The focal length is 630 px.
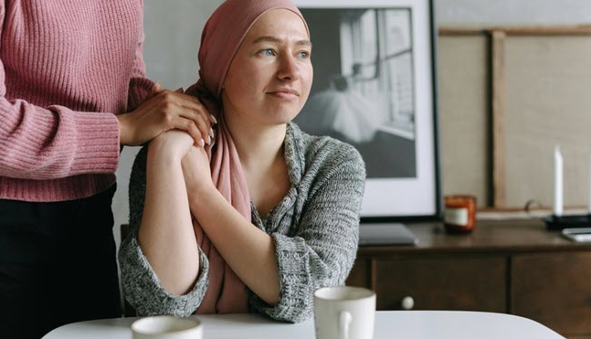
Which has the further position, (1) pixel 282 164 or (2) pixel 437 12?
(2) pixel 437 12

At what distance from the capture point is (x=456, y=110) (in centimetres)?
214

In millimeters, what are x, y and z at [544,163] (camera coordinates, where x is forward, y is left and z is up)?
(2170, -856, 22)

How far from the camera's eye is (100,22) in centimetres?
111

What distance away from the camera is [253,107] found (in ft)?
3.68

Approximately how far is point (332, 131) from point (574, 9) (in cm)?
93

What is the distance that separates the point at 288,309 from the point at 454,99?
55.2 inches

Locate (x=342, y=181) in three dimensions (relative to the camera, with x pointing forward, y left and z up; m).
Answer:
(1.14, -0.09, -0.02)

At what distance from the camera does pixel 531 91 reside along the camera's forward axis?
2.16 m

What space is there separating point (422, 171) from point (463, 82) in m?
0.34

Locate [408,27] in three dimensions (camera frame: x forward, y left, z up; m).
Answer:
(2.07, -0.37, 0.46)

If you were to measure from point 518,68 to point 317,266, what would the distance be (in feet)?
4.80

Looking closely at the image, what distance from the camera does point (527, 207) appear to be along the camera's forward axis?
7.05ft

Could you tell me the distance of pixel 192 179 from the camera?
1.07 meters

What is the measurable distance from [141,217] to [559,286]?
1248 mm

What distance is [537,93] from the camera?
7.09ft

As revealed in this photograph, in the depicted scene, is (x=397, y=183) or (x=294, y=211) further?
(x=397, y=183)

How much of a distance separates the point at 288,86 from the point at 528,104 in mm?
1338

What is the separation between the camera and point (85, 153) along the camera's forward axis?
3.25 feet

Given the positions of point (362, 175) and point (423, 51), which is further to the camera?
point (423, 51)

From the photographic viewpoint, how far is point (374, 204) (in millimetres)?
2063

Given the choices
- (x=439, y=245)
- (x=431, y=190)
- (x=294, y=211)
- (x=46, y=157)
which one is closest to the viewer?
(x=46, y=157)

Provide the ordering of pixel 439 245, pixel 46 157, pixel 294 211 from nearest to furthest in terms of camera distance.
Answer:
pixel 46 157
pixel 294 211
pixel 439 245
